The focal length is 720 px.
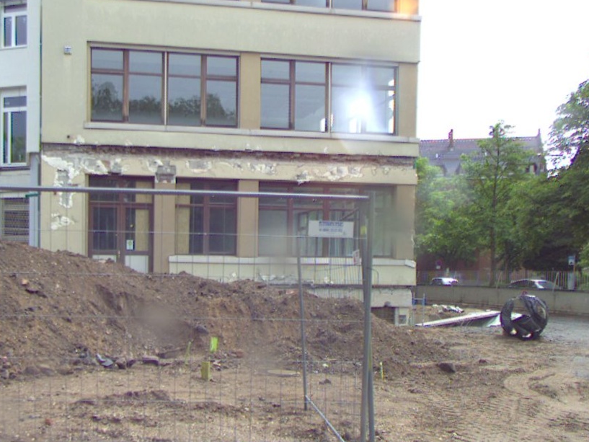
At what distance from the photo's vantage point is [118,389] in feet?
27.3

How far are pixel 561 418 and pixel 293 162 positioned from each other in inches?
699

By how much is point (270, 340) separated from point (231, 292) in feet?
4.57

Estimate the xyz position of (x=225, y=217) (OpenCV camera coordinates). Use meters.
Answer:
(-2.75, -0.14, 27.96)

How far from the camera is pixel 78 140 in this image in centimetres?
2295

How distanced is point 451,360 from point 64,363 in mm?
6290

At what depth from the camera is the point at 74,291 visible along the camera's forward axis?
40.1ft

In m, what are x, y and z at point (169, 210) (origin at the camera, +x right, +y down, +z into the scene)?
(-4.23, -0.34, 23.81)

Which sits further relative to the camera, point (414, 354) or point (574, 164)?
point (574, 164)

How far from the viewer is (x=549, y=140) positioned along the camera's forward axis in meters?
38.1

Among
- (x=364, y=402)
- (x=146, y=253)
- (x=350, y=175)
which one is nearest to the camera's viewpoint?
(x=364, y=402)

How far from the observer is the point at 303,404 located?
27.5 ft

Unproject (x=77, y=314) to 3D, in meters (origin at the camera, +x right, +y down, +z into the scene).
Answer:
(-3.60, 1.48, 11.44)

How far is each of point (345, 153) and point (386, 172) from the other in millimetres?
1604

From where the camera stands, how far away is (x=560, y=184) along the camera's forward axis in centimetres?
3456

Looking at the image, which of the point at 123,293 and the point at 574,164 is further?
the point at 574,164

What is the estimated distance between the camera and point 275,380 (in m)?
9.97

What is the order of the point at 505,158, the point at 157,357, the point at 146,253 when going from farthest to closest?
the point at 505,158 > the point at 146,253 > the point at 157,357

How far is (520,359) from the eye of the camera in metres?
14.1

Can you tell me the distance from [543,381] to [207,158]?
15.7 m

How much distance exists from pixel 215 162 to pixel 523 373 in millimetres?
14242

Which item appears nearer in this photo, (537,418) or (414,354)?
(537,418)

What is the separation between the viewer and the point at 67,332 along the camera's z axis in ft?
35.2
